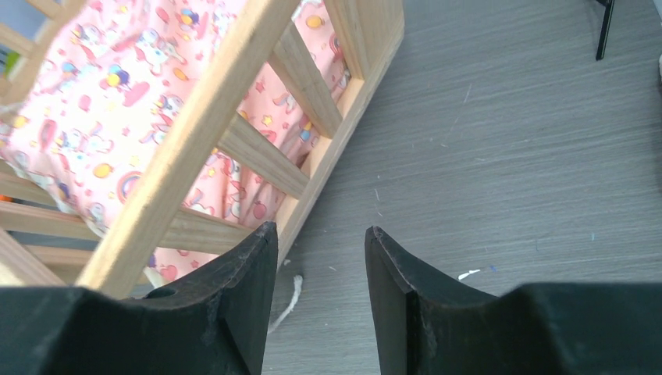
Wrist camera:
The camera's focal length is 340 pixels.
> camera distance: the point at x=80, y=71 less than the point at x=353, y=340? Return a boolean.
true
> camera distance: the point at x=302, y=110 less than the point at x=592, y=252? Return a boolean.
true
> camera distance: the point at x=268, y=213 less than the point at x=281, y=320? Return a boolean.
true
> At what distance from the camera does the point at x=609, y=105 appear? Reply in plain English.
Close to 41.0 cm.
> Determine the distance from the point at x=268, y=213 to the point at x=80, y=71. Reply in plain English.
Somewhere around 24.3 cm.
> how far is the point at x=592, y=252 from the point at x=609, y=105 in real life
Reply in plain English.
About 18.4 cm apart.
